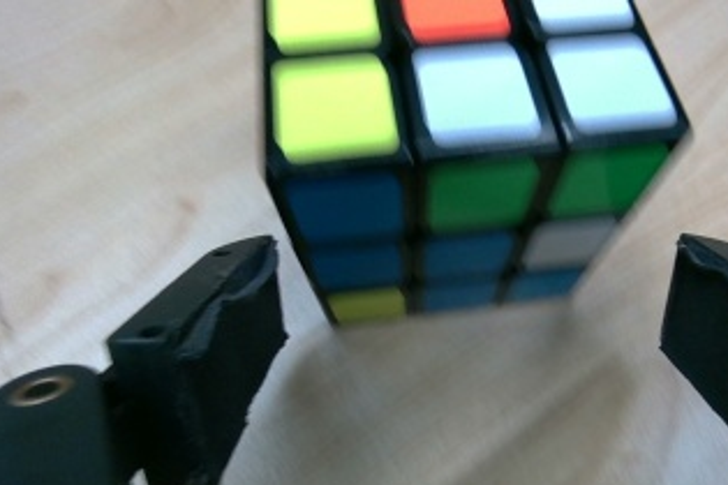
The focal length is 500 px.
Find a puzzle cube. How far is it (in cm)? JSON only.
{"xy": [477, 121], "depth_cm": 6.6}
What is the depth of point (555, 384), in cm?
10.6
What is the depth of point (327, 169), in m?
0.06
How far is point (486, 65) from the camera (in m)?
0.07
